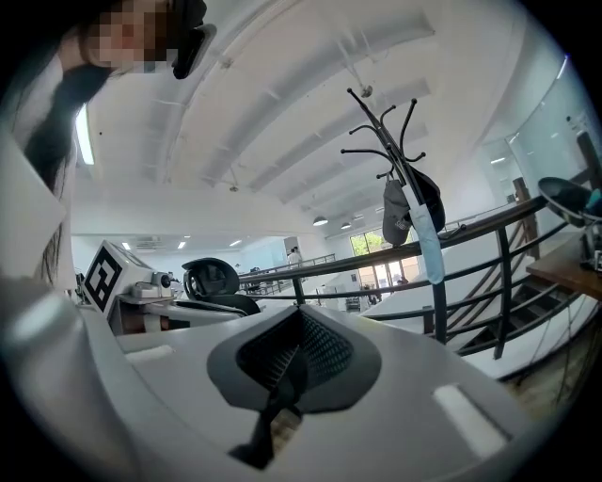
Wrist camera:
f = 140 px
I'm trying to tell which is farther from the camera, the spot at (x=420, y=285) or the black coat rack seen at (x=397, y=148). the spot at (x=420, y=285)
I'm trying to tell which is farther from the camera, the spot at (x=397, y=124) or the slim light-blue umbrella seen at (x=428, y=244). the spot at (x=397, y=124)
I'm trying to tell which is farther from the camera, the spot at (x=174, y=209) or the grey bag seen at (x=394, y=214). the spot at (x=174, y=209)
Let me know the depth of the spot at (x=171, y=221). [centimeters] 271.3 cm
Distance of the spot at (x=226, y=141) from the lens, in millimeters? 2324 mm
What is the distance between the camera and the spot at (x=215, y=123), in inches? 73.3 in
